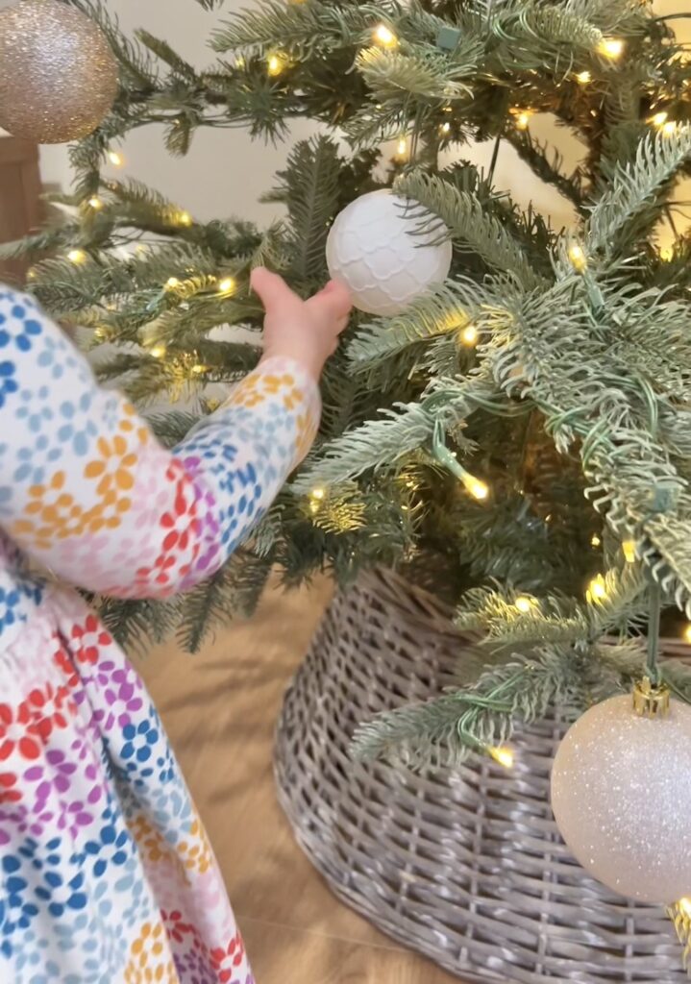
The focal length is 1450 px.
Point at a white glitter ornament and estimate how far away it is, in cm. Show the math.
Position in the image: (384, 253)
Endpoints: (343, 209), (422, 293)
Size in pixels = √((422 − 343)² + (293 − 209)²) = 115 px
Actual size ≈ 6.3 cm
Distance = focal length × actual size / size in pixels = 1450 × 6.3 / 115 = 79.4 cm
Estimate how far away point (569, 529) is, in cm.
95.5
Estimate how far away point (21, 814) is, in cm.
72.5
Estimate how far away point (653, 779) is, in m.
0.713
